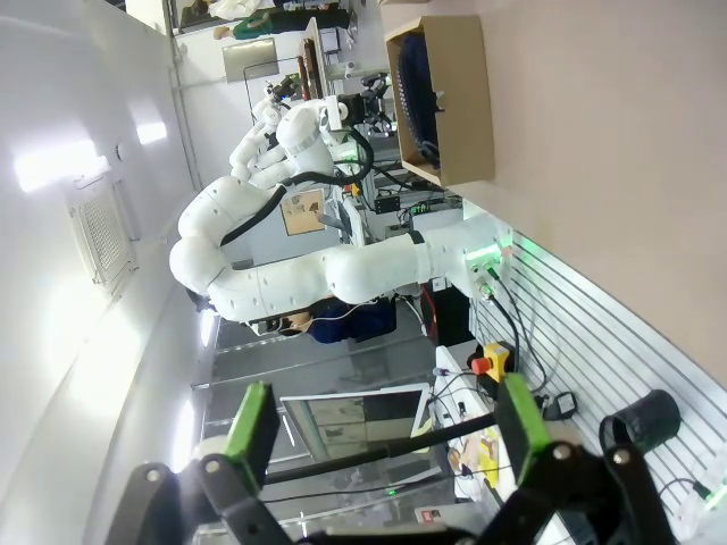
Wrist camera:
dist pixel [181, 183] to pixel [451, 516] (feet) = 16.7
distance camera to pixel [181, 183] (feet) = 16.0
nearer the camera, pixel [373, 263] or pixel [207, 91] = pixel [373, 263]
pixel [361, 298] z-depth (feet) = 2.7
pixel [133, 305] observed depth (feet) = 9.9
pixel [451, 516] z distance from camera (feet) = 3.1
distance camera to pixel [132, 254] (feet) = 10.0
